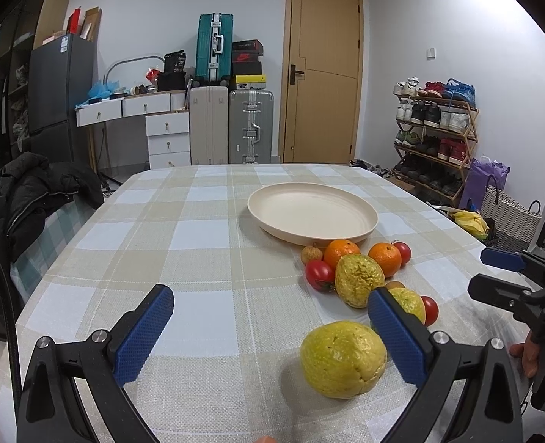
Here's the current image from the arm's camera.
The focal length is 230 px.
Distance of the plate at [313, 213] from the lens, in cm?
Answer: Around 43.9 cm
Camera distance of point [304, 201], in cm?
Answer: Around 48.4 cm
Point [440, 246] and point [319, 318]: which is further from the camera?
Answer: Point [440, 246]
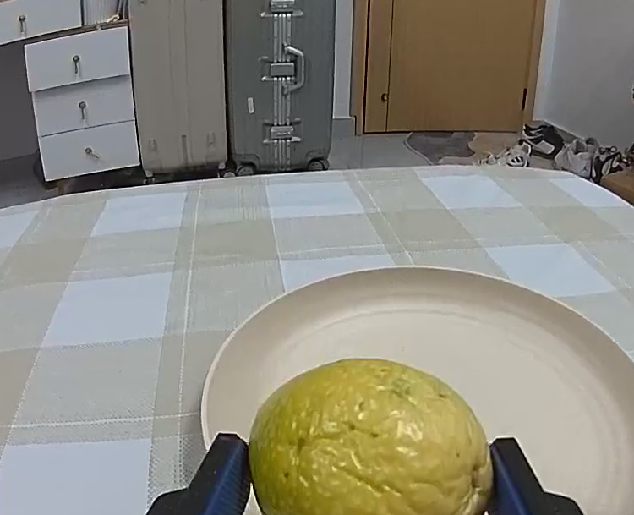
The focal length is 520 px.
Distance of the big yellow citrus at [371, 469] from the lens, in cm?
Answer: Around 9.1 cm
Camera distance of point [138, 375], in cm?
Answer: Around 29.3 cm
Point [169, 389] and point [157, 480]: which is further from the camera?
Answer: Point [169, 389]
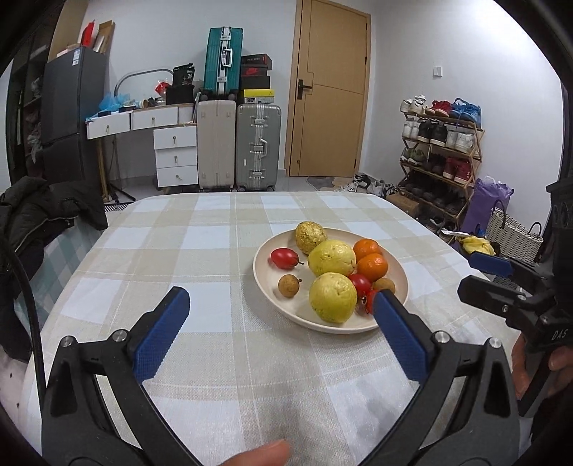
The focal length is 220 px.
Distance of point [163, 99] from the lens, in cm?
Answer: Around 163.8 cm
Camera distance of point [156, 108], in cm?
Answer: Around 139.5 cm
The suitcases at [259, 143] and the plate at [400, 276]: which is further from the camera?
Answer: The suitcases
